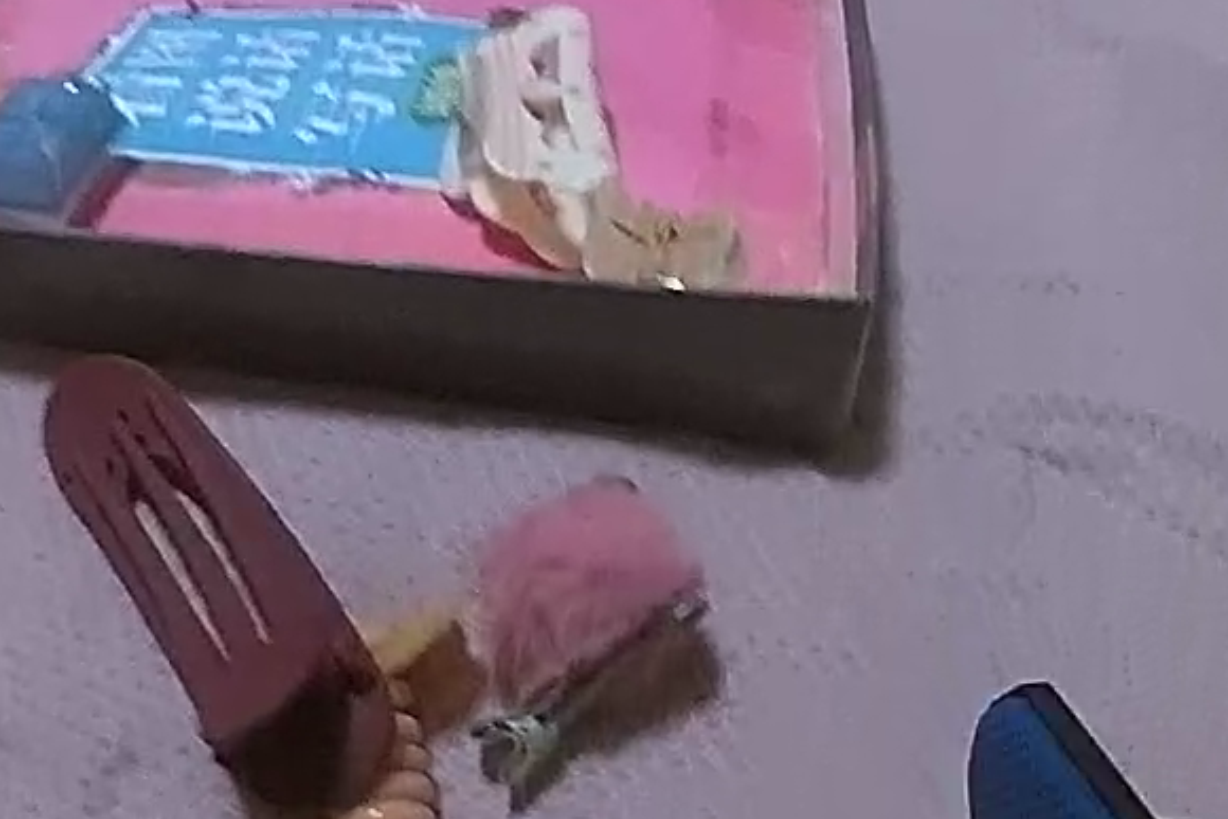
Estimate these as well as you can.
Toward which side of the frame must the shallow brown box at pixel (759, 358) be moved to get to the maroon clip at pixel (276, 674)? Say left or right.
Left
Which way, left or right, should the maroon clip at pixel (276, 674) be dragged across the image to reach the pink fluffy hair clip at pixel (593, 597)?
Right
In the image, should the pink fluffy hair clip at pixel (593, 597) move up or down to reach the shallow brown box at pixel (759, 358)?
Up
With fingers that open to 2 inches, is the maroon clip at pixel (276, 674) narrow enough for the gripper to close around it?
Yes
If you start at the shallow brown box at pixel (759, 358) and move toward the maroon clip at pixel (276, 674) in the picture, do you go down or up?
Down
